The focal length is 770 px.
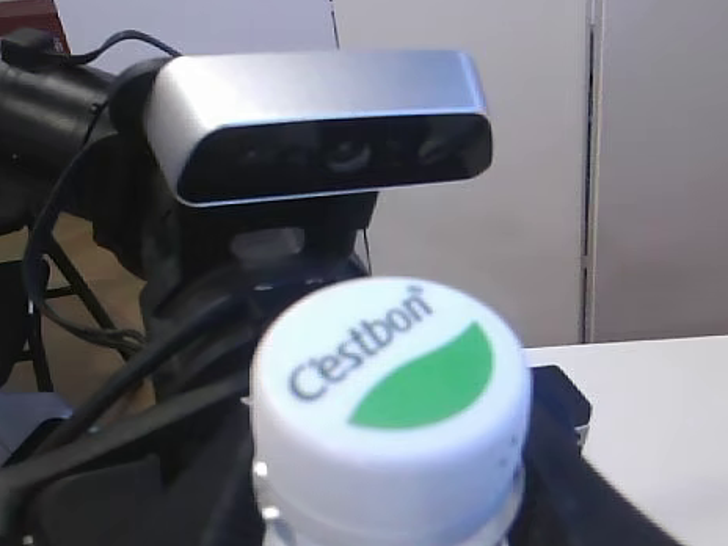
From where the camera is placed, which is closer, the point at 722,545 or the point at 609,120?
the point at 722,545

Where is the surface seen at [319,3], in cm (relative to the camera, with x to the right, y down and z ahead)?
(-6.6, -40.2, 114.9)

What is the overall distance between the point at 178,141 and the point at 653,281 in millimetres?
1297

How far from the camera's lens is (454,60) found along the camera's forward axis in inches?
7.82

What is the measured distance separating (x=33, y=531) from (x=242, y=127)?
105 mm

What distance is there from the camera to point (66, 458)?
0.620ft

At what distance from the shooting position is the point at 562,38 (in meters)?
1.112

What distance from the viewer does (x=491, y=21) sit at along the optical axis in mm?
1114

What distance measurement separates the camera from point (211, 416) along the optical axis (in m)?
0.189

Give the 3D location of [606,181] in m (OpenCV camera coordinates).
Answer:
(0.394, -0.149, 1.239)

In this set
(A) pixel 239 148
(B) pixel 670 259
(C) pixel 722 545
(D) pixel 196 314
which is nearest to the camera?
(A) pixel 239 148

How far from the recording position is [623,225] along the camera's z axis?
4.221 feet

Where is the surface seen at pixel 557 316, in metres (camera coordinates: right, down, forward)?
(0.351, 0.078, 1.387)

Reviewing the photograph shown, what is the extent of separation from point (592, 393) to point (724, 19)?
0.690m

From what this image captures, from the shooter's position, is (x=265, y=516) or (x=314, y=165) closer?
(x=265, y=516)

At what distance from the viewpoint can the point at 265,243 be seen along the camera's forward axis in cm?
21.4

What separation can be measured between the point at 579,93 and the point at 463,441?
1150 mm

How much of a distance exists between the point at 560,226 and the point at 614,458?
0.693 metres

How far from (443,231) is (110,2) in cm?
62.9

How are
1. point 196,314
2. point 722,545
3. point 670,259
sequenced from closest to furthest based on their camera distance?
point 196,314 < point 722,545 < point 670,259

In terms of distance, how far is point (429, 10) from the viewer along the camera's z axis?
3.683ft

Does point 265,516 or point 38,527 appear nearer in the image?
point 265,516

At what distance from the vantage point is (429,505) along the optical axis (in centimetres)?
8.7
